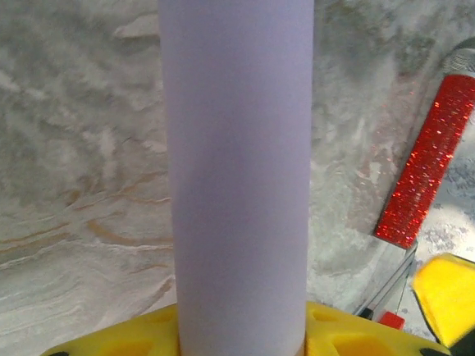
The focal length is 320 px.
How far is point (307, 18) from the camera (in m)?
0.05
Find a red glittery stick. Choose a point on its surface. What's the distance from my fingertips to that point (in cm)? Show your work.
Where the fingertips would meet: at (240, 318), depth ≈ 9.3 cm
Red glittery stick: at (399, 225), depth ≈ 33.6 cm
Forward = object depth - fingertip depth = 33.6 - 9.3 = 24.3 cm
Right of the fingertips ≈ 17.0 cm
Down from the fingertips ≈ -0.5 cm
Total distance = √(forward² + right² + down²) = √(24.3² + 17.0² + (-0.5)²) = 29.7 cm
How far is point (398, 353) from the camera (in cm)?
6.2
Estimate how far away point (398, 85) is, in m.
0.28
